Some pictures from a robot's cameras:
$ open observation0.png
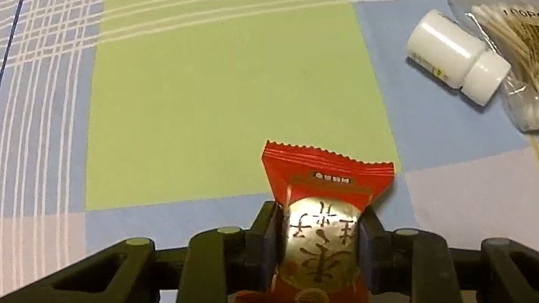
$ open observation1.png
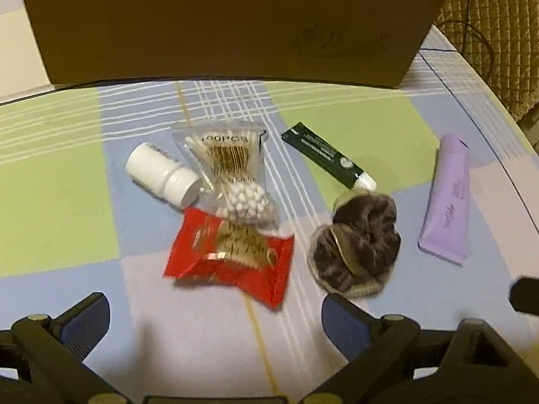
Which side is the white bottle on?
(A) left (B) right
(A) left
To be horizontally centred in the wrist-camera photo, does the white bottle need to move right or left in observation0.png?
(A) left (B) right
(A) left
